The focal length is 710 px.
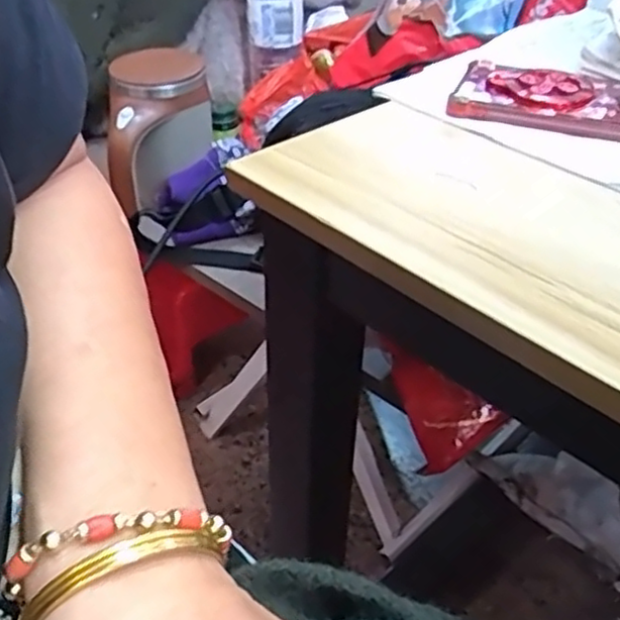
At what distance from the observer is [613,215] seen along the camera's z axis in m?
0.389

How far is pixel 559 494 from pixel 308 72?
2.131 ft

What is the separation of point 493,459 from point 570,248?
713mm

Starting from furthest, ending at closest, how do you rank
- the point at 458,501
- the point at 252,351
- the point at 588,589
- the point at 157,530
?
the point at 458,501, the point at 588,589, the point at 252,351, the point at 157,530

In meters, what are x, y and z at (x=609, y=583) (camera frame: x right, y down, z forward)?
(0.400, 0.365, 0.936)

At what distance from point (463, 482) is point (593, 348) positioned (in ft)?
2.663

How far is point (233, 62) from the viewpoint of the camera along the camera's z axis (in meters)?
0.854

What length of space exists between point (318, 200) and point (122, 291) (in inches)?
5.44

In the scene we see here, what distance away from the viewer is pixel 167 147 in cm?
66.8

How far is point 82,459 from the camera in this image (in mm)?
210

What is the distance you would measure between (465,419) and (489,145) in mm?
174

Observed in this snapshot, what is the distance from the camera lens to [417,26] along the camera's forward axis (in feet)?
2.416

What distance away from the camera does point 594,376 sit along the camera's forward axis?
0.940 ft

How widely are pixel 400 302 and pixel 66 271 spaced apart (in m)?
0.167

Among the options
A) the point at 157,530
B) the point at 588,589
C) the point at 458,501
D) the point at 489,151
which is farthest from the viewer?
the point at 458,501

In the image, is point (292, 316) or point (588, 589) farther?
point (588, 589)

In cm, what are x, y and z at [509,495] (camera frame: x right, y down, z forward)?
(28.2, 26.3, 99.8)

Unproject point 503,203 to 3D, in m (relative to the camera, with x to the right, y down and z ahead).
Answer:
(0.109, -0.059, 0.403)

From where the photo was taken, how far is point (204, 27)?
0.830 metres

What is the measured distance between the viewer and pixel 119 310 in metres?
0.272

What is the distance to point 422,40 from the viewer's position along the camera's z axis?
0.741 metres

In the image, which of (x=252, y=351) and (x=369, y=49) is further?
(x=369, y=49)
